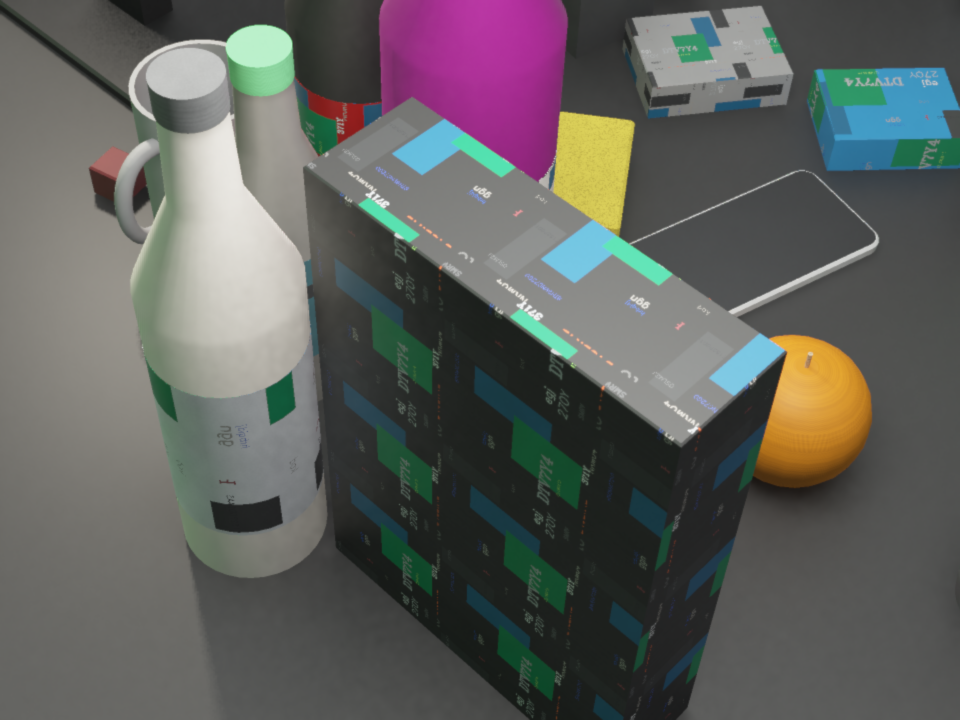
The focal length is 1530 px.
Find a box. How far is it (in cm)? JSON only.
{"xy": [706, 62], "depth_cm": 101.7}
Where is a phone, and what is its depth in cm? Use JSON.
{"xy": [763, 242], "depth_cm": 94.0}
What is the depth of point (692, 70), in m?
1.011
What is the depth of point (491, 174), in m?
0.590
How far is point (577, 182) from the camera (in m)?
0.943
